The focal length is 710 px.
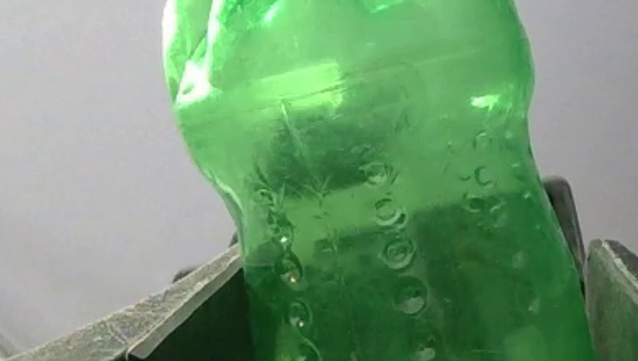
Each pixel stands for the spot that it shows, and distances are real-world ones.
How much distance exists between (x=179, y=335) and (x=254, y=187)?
24mm

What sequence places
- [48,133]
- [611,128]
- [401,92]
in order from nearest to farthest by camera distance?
[401,92] → [611,128] → [48,133]

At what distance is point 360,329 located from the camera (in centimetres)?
10.7

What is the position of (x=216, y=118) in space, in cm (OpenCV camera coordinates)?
(-1.5, -0.9, 11.3)

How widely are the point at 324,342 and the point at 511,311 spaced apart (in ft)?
0.093

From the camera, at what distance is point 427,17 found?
0.353 ft

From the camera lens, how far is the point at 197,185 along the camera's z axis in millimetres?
760

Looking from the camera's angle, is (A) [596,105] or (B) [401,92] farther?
(A) [596,105]

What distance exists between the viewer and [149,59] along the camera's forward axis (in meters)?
0.767

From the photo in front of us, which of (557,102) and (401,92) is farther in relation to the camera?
(557,102)

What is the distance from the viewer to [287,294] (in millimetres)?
113

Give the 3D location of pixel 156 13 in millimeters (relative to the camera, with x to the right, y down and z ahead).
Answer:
(-161, -171, 769)

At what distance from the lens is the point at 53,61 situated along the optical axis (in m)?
0.778

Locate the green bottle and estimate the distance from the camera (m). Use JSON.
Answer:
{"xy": [399, 265], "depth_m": 0.106}

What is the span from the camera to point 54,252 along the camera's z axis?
2.544 ft

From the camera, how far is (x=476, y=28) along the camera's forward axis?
108mm

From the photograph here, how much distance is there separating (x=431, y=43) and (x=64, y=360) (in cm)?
6.4

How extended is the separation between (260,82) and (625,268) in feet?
0.217
